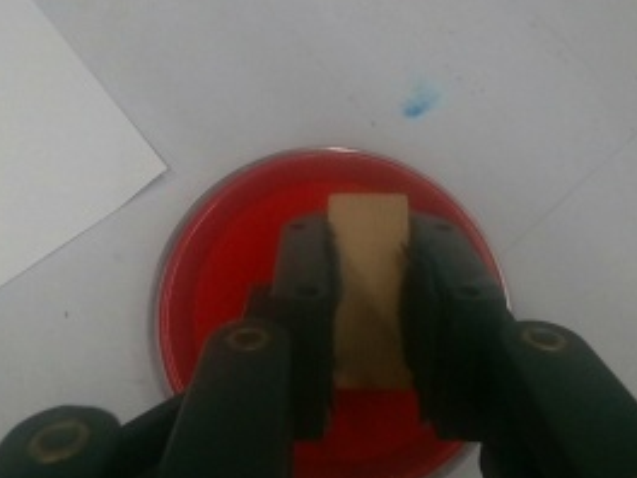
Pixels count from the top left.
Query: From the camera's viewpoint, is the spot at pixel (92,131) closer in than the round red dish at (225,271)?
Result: Nope.
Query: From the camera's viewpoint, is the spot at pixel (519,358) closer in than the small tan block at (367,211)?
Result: Yep.
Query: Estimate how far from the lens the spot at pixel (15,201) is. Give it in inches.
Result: 5.1 inches.
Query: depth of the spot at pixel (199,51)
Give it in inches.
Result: 5.8 inches.
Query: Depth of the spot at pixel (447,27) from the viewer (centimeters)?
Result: 15.7 centimeters.
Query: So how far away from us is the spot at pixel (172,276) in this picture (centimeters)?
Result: 11.1 centimeters.
